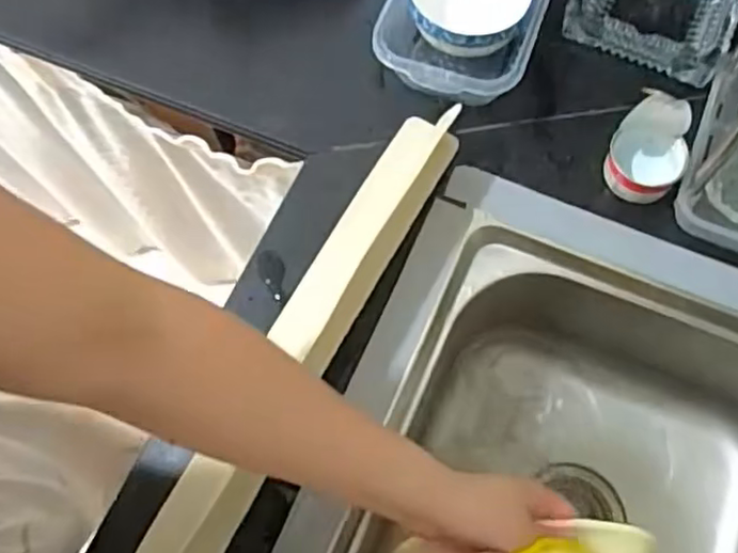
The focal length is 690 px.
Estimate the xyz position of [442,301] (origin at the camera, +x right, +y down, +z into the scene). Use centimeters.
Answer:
(6.3, 2.0, 57.5)

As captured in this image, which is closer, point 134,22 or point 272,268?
point 272,268

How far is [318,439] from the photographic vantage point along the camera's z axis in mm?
406

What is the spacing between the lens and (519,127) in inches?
24.43

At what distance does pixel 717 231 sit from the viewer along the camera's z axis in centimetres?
55.2

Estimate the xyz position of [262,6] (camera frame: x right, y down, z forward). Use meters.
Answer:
(-0.114, -0.293, 0.738)

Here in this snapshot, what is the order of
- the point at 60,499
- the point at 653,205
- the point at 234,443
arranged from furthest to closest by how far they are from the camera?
1. the point at 653,205
2. the point at 60,499
3. the point at 234,443

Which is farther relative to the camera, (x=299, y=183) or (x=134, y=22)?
(x=134, y=22)

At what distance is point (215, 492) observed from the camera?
0.516 metres

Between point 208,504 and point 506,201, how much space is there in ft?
1.106

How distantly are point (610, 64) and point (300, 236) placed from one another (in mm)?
337

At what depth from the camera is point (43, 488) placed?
19.31 inches

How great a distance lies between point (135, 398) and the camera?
372mm

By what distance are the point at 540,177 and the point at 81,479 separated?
1.461 feet

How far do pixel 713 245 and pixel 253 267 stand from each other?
0.389 metres

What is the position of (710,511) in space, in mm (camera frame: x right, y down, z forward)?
(325, 223, 647)

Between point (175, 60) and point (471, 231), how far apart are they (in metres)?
0.413

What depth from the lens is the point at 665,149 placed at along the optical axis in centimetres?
58.5

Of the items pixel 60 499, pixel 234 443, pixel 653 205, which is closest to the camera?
pixel 234 443

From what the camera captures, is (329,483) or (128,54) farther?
(128,54)

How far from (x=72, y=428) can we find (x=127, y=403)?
9.59 inches

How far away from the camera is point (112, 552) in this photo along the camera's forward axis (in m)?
0.535

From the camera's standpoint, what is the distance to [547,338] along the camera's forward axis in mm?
695
